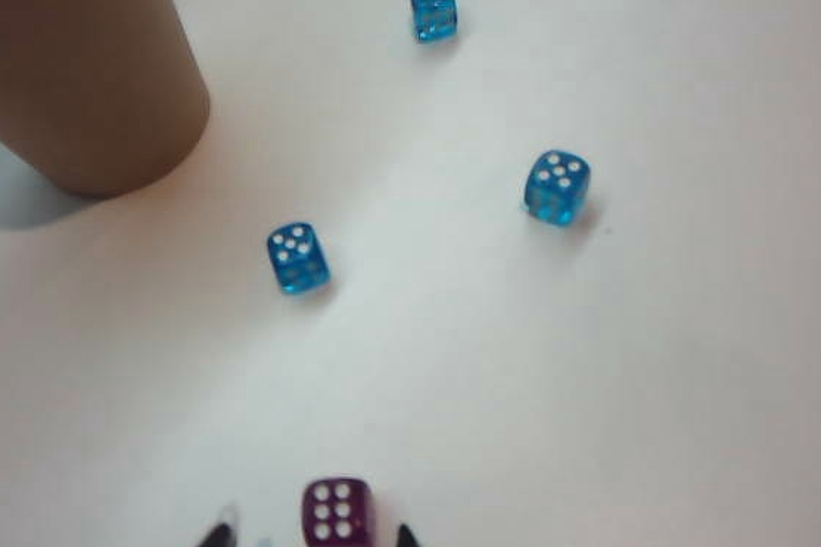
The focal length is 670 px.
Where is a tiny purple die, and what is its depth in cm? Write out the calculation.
Pixel: (336, 516)
Endpoints: (301, 518), (373, 514)
Span in the image = √((373 − 301)² + (518 − 514)²) = 72 px
Actual span ≈ 1.3 cm
Depth = focal length × actual span / span in the image = 670 × 1.3 / 72 = 12.1 cm
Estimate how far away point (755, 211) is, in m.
0.15
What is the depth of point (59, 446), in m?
0.15
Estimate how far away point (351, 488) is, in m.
0.12
